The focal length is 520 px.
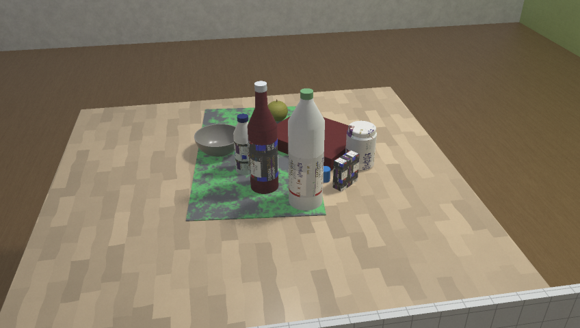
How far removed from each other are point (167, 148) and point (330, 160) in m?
0.509

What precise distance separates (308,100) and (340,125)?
0.449 meters

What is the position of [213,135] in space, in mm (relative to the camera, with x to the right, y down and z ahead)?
(-237, -88, 1607)

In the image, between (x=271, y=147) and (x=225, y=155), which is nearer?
(x=271, y=147)

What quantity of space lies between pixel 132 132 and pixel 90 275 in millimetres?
655

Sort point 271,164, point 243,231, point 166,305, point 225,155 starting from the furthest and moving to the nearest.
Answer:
point 225,155 > point 271,164 > point 243,231 > point 166,305

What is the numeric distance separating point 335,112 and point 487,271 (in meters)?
0.825

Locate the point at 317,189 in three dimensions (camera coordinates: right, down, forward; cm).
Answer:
(6.8, 6.4, 130.2)

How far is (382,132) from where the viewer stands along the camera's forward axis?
5.501 ft

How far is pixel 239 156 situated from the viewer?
1.437m

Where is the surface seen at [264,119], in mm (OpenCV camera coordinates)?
(-63, -110, 1284)

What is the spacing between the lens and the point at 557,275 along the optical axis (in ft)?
6.942

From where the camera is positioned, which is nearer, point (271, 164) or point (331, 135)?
point (271, 164)

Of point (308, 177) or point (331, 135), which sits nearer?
point (308, 177)

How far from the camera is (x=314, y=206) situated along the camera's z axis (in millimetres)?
1324

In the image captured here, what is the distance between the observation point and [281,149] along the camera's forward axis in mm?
1565

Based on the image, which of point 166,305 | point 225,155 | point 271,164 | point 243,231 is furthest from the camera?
point 225,155

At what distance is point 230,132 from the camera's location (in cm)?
160.3

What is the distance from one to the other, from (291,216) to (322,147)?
7.67 inches

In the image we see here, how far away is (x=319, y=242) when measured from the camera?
122.4 cm

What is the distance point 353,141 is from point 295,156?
0.827ft

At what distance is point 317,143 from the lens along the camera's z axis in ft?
4.028

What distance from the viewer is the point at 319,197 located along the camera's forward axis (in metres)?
1.324
